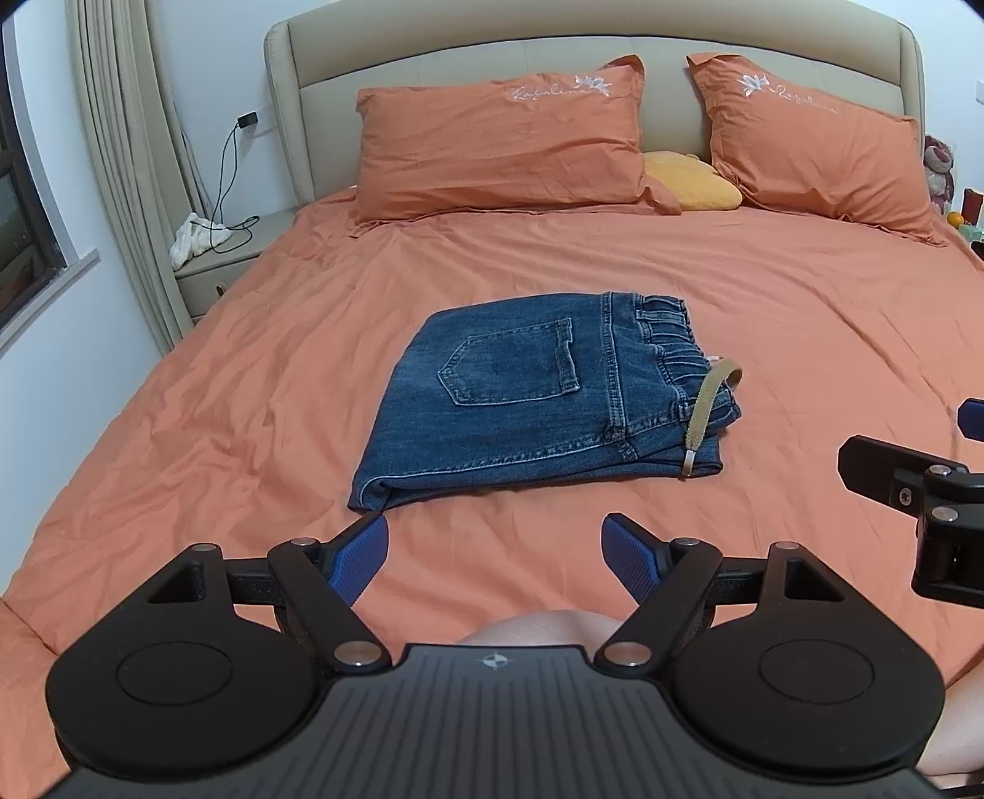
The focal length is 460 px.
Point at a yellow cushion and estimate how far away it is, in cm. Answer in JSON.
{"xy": [695, 181], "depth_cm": 77.4}
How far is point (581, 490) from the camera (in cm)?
35.3
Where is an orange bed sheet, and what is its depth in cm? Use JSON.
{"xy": [852, 328], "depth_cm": 45.4}
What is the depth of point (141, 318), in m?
1.19
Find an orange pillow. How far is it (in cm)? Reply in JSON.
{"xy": [545, 139], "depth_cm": 77.1}
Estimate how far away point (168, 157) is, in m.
1.04
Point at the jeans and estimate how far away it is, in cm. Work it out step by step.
Position in the image: (548, 386)
Edge pixels: (377, 412), (706, 374)
Span in pixels = sqrt((706 - 377)**2 + (412 - 374)**2) = 331 px
Actual span ~ 30.5 cm
Depth = focal length * actual span / span in pixels = 460 * 30.5 / 331 = 42.4 cm
